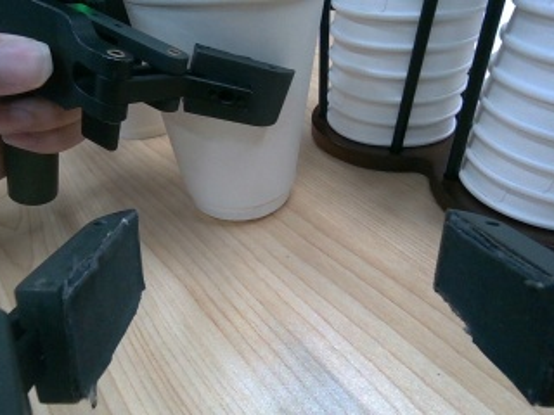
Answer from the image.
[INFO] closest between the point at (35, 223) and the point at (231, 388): the point at (231, 388)
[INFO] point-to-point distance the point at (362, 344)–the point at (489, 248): 9 cm
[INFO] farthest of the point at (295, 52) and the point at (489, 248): the point at (295, 52)
